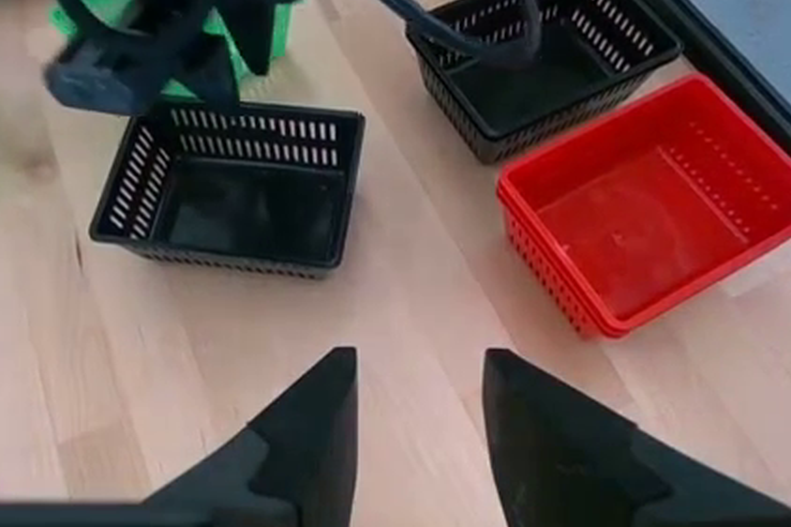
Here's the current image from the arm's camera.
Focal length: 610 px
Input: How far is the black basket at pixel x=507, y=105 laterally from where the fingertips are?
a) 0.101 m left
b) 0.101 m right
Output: b) 0.101 m right
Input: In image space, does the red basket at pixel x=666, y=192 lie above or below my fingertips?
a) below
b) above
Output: b) above
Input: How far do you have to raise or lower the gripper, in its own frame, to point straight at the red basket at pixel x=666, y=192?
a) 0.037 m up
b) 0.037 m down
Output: b) 0.037 m down
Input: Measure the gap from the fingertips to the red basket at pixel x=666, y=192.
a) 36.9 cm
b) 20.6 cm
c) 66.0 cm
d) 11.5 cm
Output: a) 36.9 cm
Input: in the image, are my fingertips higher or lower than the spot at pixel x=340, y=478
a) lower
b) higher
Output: b) higher
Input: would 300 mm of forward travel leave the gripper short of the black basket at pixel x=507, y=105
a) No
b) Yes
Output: b) Yes
